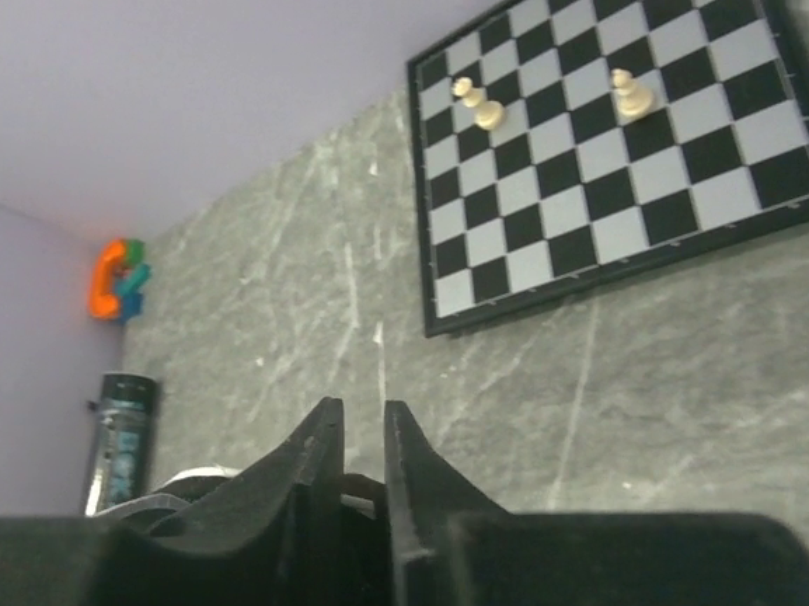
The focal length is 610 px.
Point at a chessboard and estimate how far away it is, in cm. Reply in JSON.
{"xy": [572, 198], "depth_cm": 47.8}
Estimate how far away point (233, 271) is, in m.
0.789
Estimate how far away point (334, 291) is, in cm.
65.7
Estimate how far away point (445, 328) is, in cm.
52.5
